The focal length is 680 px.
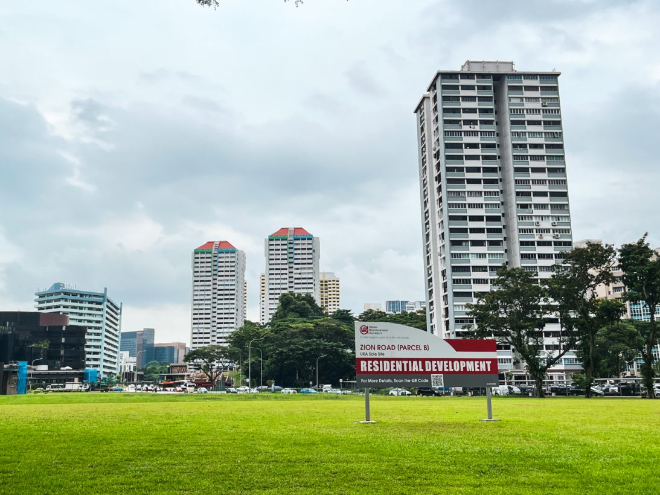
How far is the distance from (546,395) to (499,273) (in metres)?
14.5

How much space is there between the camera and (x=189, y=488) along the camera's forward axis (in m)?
8.58

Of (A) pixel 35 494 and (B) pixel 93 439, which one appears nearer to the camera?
(A) pixel 35 494

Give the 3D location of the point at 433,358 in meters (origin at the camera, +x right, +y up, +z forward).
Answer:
(3.44, -3.71, 23.35)

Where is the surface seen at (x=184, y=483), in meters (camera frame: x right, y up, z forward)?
(-1.91, -3.08, 8.90)

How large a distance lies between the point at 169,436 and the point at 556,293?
53.8 metres

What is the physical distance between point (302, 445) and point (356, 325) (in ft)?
32.4

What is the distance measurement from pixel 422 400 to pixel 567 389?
97.0 ft

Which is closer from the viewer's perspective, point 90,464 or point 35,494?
point 35,494

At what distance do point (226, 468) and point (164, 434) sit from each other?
6166 mm

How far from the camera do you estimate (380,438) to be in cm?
1533

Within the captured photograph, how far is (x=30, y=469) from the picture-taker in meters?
9.88

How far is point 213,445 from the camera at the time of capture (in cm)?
1336

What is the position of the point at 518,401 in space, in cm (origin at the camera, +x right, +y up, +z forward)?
(1248, -1024, 4692)

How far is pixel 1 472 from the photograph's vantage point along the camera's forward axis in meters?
9.55

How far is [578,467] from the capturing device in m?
10.6

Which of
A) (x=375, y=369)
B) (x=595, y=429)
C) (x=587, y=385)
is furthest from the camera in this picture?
(x=587, y=385)

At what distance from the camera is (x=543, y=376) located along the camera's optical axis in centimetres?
6598

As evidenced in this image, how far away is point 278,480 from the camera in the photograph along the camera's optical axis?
9.23 meters

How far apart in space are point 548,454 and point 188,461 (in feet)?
20.2

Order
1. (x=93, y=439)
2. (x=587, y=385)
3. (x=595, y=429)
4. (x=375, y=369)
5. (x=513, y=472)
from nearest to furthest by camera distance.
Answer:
(x=513, y=472), (x=93, y=439), (x=595, y=429), (x=375, y=369), (x=587, y=385)

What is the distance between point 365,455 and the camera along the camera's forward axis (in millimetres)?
12026

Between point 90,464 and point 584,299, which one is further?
point 584,299
